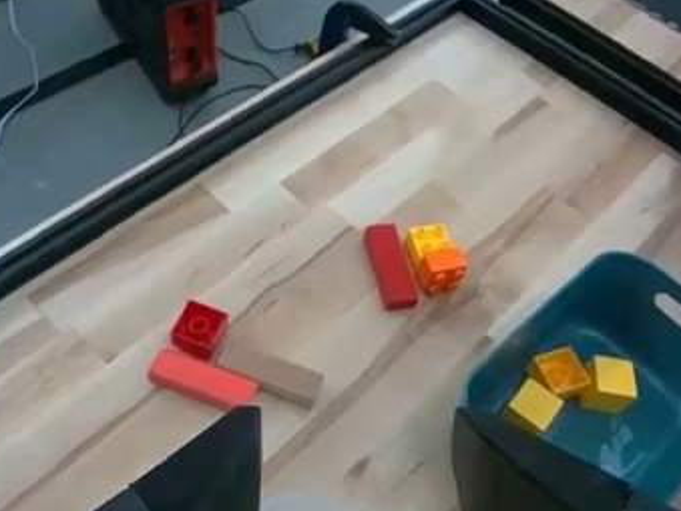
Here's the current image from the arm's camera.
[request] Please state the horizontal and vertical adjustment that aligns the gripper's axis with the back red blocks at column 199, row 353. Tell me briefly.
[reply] It's 3.3 inches to the left and 5.1 inches down.
